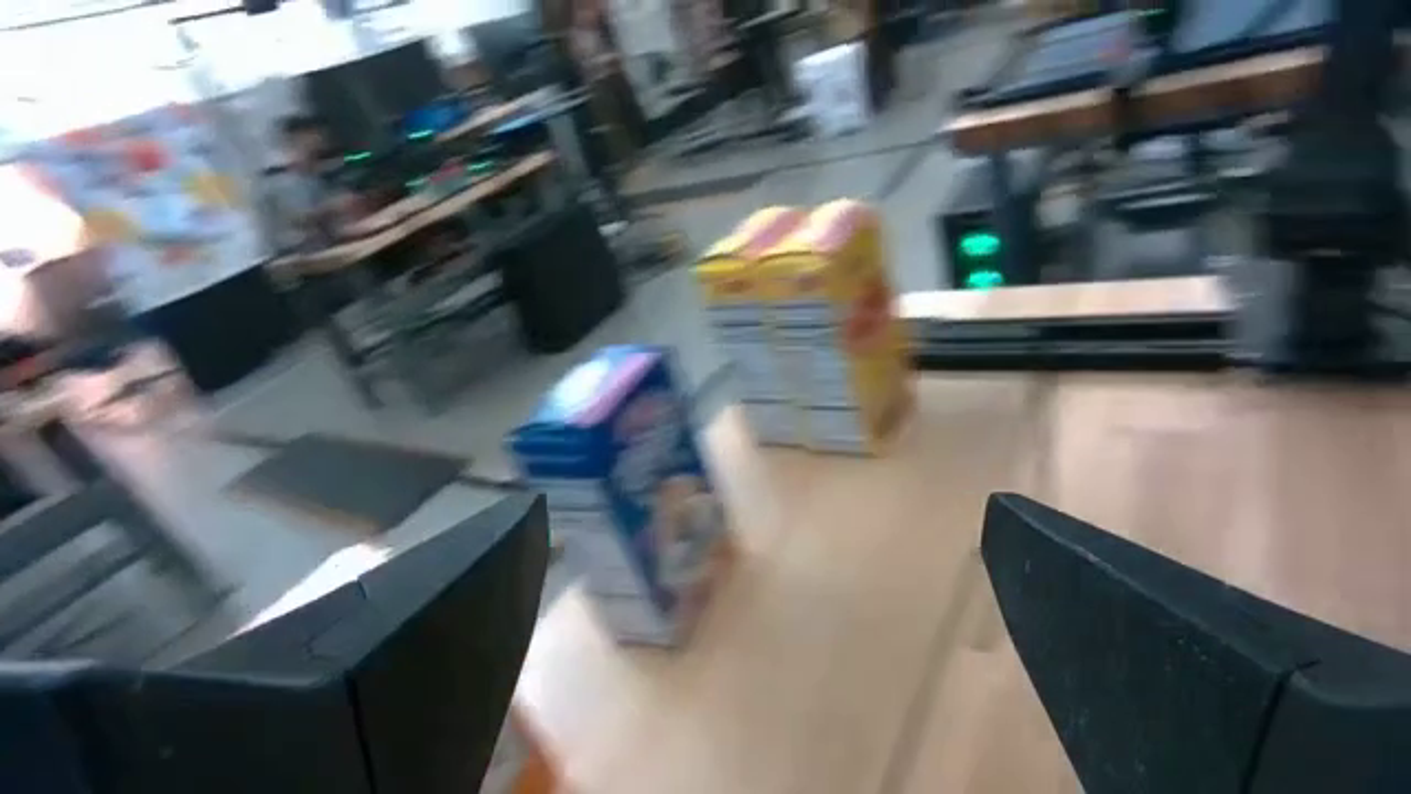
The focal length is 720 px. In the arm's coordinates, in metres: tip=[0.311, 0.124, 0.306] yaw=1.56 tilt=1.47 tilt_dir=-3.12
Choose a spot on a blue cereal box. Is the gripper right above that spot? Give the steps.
Blue cereal box: pixel (605, 451)
Going straight down, the gripper lands: below the image
Offset right in the image ≈ -0.072 m
Offset up in the image ≈ 0.150 m
Image right, in the arm's axes = (cos(yaw), sin(yaw)) = (cos(1.56), sin(1.56)) = (0.011, 1.000)
Image up, in the arm's axes = (-sin(yaw), cos(yaw)) = (-1.000, 0.011)
Move = offset right × image right + offset up × image up = -0.072 × (0.011, 1.000) + 0.150 × (-1.000, 0.011) = (-0.151, -0.070) m
Target = tip + move = (0.311, 0.124) + (-0.151, -0.070) = (0.160, 0.054) m
Distance to move = √((-0.151)² + (-0.070)²) = 0.166 m
Lined up (within 0.02 m)? 0.166 ≥ 0.02, so no
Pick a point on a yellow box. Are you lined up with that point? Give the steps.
Yellow box: pixel (825, 279)
Going straight down, the gripper lands: below the image
Offset right in the image ≈ 0.032 m
Offset up in the image ≈ 0.251 m
Image right, in the arm's axes = (cos(yaw), sin(yaw)) = (cos(1.56), sin(1.56)) = (0.011, 1.000)
Image up, in the arm's axes = (-sin(yaw), cos(yaw)) = (-1.000, 0.011)
Move = offset right × image right + offset up × image up = 0.032 × (0.011, 1.000) + 0.251 × (-1.000, 0.011) = (-0.251, 0.035) m
Target = tip + move = (0.311, 0.124) + (-0.251, 0.035) = (0.060, 0.159) m
Distance to move = √((-0.251)² + 0.035²) = 0.253 m
Lined up (within 0.02 m)? 0.253 ≥ 0.02, so no
